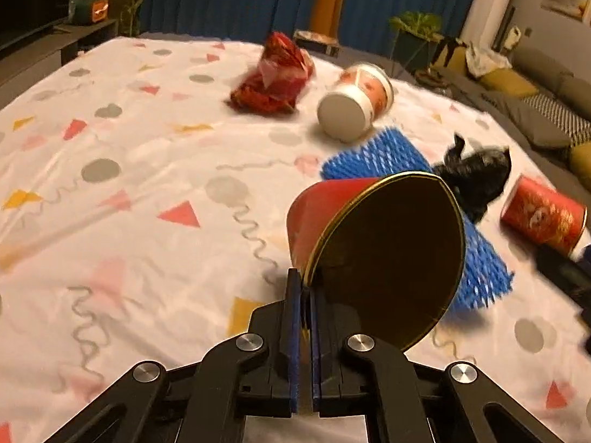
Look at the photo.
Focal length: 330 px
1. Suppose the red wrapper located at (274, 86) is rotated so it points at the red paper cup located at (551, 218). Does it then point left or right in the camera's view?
right
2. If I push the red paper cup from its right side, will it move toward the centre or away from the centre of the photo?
toward the centre
